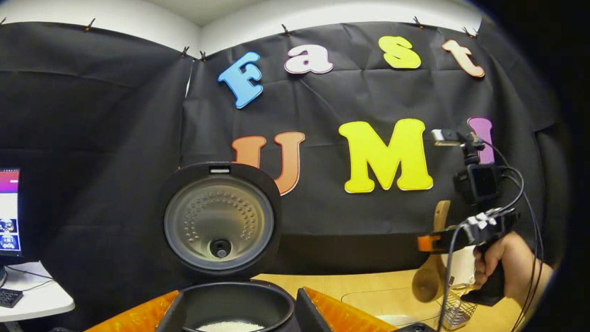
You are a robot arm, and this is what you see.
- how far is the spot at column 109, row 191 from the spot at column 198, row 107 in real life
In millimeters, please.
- Approx. 613 millimeters.
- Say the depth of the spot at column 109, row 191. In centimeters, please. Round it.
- Approx. 65 centimeters.
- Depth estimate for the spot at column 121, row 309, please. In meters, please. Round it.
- Approx. 0.53 meters.
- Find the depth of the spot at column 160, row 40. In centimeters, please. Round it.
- Approx. 90 centimeters.
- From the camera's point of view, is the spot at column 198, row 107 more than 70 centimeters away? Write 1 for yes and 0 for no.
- 1
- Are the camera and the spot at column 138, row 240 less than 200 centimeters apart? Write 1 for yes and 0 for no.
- 1
